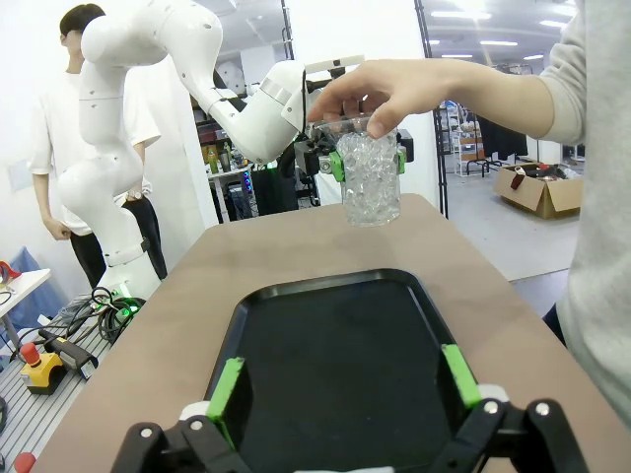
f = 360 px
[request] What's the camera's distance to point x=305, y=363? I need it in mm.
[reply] 383
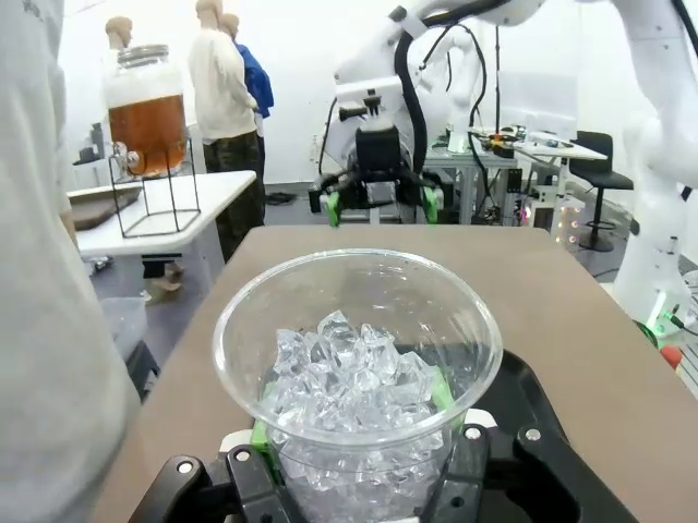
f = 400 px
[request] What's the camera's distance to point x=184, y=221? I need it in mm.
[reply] 772
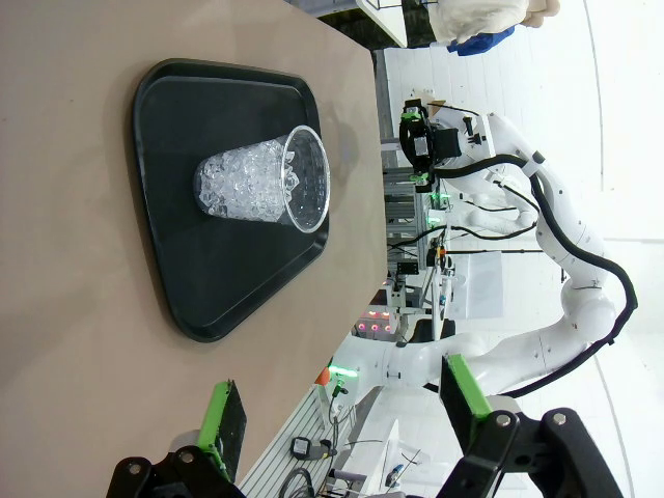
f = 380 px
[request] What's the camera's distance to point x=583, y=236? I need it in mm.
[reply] 612
